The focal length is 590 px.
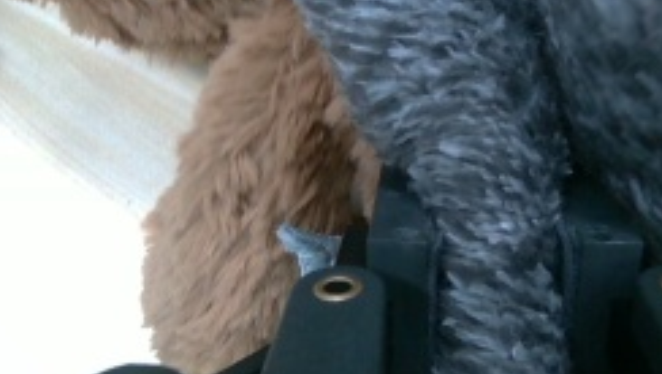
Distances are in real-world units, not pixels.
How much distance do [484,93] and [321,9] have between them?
0.99 inches

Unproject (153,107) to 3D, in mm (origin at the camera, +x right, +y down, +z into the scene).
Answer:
(-64, -30, 230)

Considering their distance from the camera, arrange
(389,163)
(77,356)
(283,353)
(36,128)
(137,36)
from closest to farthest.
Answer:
(283,353) < (389,163) < (137,36) < (77,356) < (36,128)

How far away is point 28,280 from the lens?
0.218m

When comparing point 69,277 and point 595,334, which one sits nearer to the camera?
point 595,334

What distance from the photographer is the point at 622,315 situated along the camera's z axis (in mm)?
72

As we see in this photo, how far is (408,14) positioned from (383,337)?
1.66 inches

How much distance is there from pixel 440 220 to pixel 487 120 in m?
0.015

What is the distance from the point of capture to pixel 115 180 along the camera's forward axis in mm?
224

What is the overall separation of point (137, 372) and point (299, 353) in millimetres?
18

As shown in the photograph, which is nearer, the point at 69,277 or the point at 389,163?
the point at 389,163

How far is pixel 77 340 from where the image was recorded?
0.207 meters

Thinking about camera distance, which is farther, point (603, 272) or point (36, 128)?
point (36, 128)

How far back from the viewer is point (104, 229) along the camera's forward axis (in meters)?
0.218

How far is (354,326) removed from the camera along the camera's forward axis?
0.066 m

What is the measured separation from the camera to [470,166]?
78 mm

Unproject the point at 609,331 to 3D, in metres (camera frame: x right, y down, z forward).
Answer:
(0.037, 0.019, 0.075)

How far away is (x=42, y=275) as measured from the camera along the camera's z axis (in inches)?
8.56

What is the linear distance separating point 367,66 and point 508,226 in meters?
0.029

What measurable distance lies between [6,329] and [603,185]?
0.655ft

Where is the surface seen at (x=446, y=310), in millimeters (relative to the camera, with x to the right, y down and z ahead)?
(16, 17, 79)

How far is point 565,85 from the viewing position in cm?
8.0

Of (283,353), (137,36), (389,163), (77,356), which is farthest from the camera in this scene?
(77,356)
